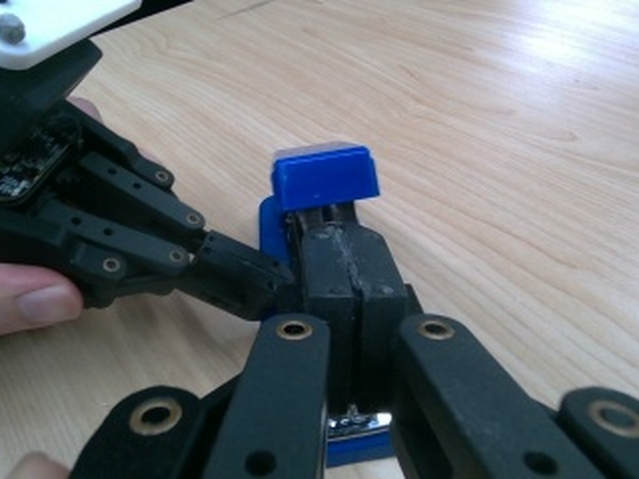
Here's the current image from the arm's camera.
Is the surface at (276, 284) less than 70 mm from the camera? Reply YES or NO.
NO
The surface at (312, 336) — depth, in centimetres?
6.8 cm
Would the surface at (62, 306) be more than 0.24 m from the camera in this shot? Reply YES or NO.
NO
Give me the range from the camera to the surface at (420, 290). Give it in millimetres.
199 mm
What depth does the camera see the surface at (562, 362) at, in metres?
0.172 m
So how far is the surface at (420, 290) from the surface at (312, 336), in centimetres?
13.9 cm
